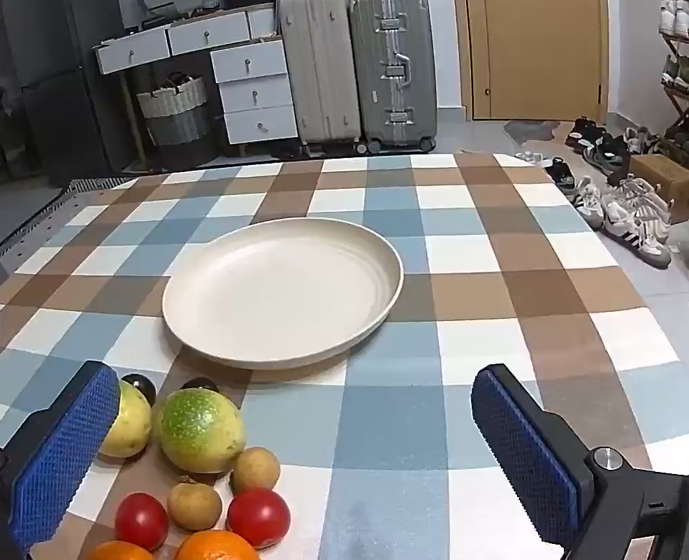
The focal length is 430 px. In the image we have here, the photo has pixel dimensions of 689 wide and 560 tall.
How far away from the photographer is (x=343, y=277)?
0.372 meters

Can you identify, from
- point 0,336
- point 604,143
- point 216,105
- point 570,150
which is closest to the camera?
point 0,336

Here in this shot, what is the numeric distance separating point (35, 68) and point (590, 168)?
2782mm

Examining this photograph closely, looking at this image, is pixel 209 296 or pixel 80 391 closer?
pixel 80 391

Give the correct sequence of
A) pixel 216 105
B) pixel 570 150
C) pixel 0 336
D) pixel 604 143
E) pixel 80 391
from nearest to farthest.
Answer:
pixel 80 391 → pixel 0 336 → pixel 604 143 → pixel 570 150 → pixel 216 105

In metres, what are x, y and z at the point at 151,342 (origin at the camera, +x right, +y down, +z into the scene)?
(-0.155, 0.053, 0.323)

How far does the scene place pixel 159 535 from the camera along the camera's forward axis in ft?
0.576

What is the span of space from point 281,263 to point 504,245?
21.9 cm

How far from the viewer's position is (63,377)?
0.947 feet

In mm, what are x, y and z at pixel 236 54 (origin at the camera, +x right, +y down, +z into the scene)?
(-465, -1003, 1684)

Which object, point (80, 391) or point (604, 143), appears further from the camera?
point (604, 143)

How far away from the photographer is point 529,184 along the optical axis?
515 mm

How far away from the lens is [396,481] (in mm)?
219

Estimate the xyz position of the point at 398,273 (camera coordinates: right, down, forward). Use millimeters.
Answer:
(43, -5, 336)

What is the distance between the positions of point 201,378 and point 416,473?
0.149 metres

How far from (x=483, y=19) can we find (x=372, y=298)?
224.2 centimetres

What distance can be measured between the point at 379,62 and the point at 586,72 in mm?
1378

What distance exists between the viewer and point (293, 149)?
1958mm

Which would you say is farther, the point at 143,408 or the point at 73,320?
the point at 73,320

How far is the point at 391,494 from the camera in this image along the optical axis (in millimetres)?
212

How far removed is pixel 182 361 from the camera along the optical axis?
305mm

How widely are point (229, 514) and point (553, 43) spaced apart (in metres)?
2.602

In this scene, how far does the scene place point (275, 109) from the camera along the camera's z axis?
183.9 cm
